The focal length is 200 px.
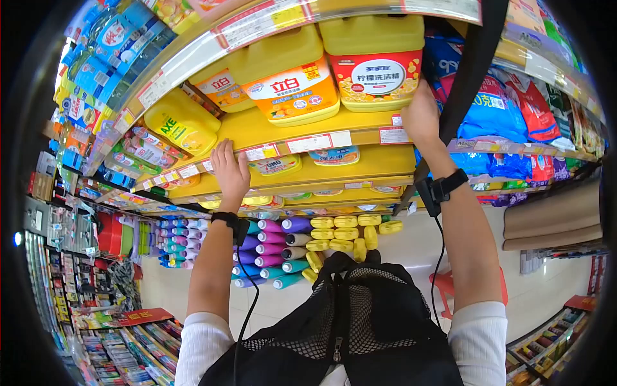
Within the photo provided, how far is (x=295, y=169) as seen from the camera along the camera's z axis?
63.7 cm

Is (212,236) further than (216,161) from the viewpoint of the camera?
No

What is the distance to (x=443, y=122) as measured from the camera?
276 millimetres

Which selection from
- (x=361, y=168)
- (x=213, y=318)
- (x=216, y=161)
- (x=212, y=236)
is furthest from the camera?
(x=361, y=168)

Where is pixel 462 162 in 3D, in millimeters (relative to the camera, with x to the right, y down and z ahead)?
(465, -115, 485)

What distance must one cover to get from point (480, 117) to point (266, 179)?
64.7 centimetres

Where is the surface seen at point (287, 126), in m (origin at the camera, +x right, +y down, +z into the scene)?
(-0.052, -0.139, 0.359)

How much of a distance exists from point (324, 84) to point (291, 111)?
0.259 ft

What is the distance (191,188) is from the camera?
806mm

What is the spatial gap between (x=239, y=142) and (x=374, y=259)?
1.129m

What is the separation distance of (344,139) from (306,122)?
7.9cm

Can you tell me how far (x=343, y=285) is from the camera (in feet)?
1.289

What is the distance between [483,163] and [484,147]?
0.726 feet

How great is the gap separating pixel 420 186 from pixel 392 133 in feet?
0.364

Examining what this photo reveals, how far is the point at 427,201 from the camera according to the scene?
30.6 centimetres

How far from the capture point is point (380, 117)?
33.9 cm

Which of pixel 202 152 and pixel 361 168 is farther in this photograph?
pixel 361 168

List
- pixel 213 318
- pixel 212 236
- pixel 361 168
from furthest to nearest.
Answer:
pixel 361 168
pixel 212 236
pixel 213 318

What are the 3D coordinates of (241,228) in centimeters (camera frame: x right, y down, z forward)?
(-17.4, 6.9, 44.5)

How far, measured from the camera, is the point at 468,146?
0.336 meters

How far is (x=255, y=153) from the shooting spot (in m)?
0.415

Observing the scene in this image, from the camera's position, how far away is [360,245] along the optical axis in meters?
1.139

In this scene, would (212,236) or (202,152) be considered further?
(202,152)
